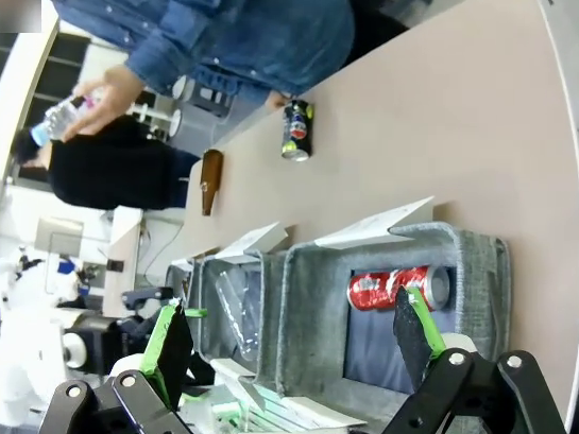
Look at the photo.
The distance from the camera to pixel (196, 0) comes out to 55.3 centimetres.
In camera coordinates, pixel (281, 351) has a depth of 51.5 centimetres.
In this image, the depth of pixel (291, 254) is roughly 53.4 centimetres.
Of pixel (449, 260) and pixel (291, 215), the lower depth value goes to pixel (449, 260).
Relative to the camera, pixel (81, 229) sits at a depth of 516.3 centimetres.
